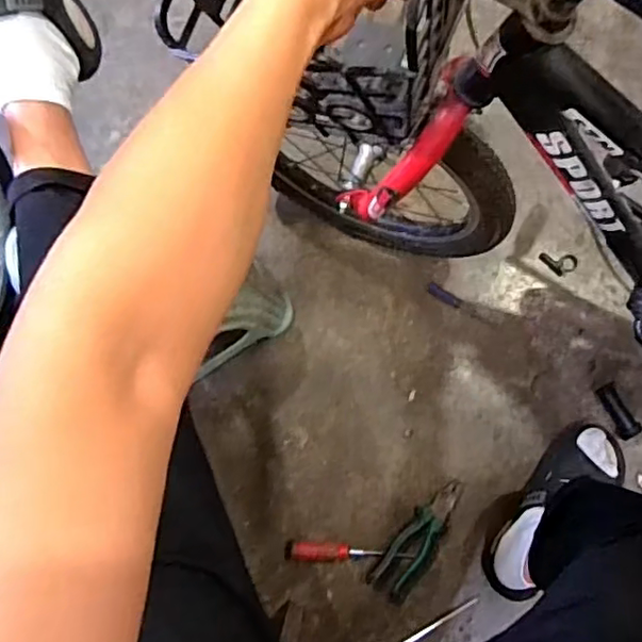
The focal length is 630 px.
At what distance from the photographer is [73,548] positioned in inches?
8.94

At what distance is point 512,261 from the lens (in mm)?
965

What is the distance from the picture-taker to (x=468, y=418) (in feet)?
3.037

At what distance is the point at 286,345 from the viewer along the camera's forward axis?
966 millimetres

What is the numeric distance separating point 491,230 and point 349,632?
1.999 feet

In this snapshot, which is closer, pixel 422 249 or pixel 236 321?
pixel 236 321

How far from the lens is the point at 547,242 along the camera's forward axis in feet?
3.137

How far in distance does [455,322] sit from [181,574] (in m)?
0.544

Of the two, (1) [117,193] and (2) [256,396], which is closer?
(1) [117,193]

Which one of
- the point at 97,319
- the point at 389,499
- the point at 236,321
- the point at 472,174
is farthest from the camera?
the point at 389,499

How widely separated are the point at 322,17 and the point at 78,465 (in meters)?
0.274

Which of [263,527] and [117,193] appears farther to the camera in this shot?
[263,527]

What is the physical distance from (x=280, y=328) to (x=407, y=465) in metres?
0.279

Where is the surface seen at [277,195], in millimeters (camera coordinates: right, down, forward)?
(-63, -186, 975)

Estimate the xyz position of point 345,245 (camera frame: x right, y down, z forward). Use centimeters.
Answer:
(3.9, -11.4, 98.2)

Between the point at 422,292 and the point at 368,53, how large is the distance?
45.2 cm

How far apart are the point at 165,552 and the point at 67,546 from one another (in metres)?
0.399

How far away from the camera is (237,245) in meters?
0.334

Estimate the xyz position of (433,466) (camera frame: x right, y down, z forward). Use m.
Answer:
(0.168, 0.218, 0.920)

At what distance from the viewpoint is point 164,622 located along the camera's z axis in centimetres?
57.6

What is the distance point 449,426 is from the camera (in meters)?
0.926

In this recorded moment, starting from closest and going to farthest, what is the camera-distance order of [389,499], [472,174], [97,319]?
[97,319] < [472,174] < [389,499]

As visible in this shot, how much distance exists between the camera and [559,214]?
3.115ft
